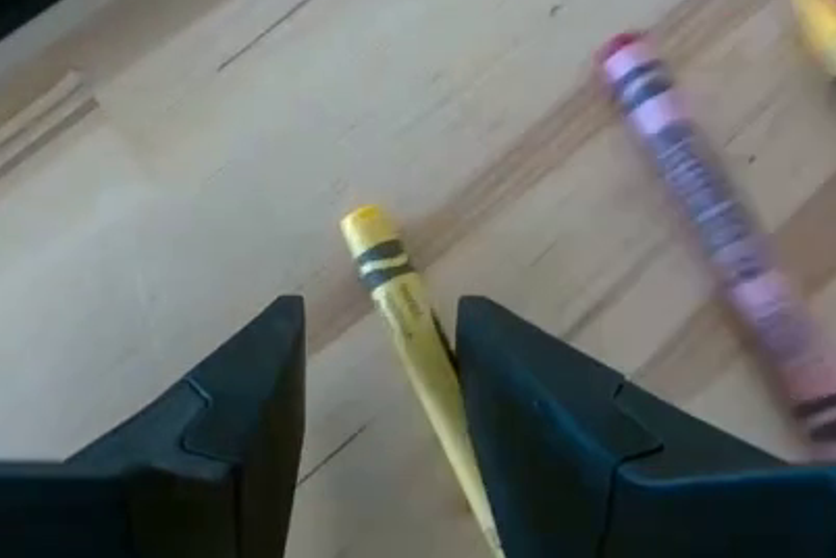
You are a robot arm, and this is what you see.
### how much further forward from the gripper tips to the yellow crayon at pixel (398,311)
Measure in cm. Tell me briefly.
0.7 cm ahead.

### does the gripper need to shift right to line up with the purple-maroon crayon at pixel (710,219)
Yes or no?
Yes.

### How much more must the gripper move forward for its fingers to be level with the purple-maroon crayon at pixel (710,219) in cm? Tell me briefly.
1.2 cm or so.

